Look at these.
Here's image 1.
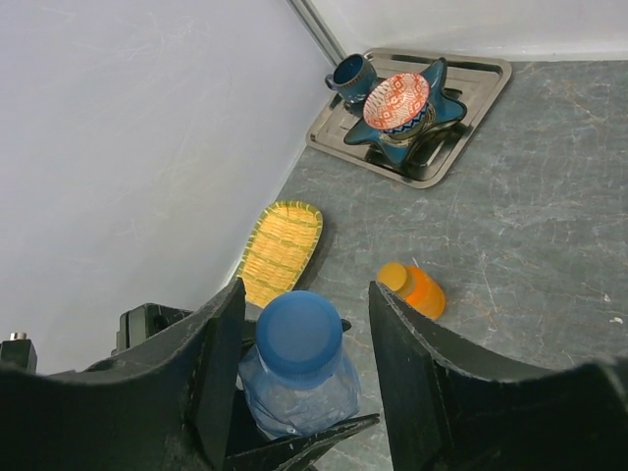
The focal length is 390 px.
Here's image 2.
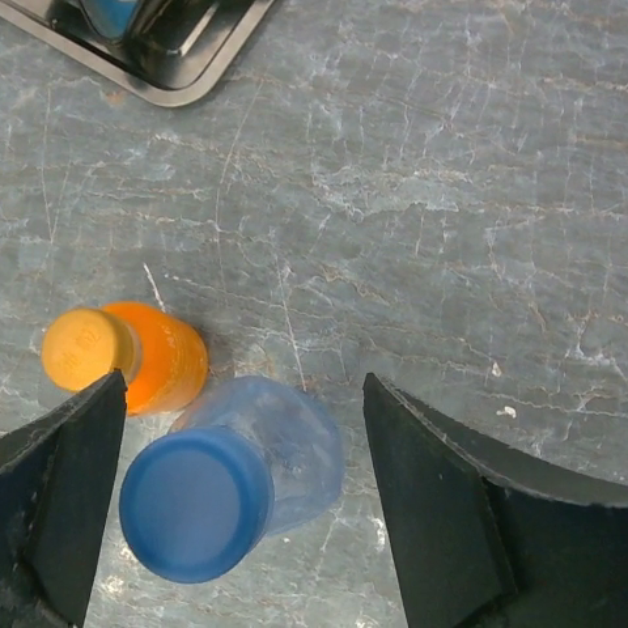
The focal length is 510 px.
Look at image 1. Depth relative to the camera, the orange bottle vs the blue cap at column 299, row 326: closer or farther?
farther
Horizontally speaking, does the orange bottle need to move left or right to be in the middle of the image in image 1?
left
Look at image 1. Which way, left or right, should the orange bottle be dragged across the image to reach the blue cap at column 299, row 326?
left
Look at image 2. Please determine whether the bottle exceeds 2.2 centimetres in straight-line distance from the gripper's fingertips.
yes
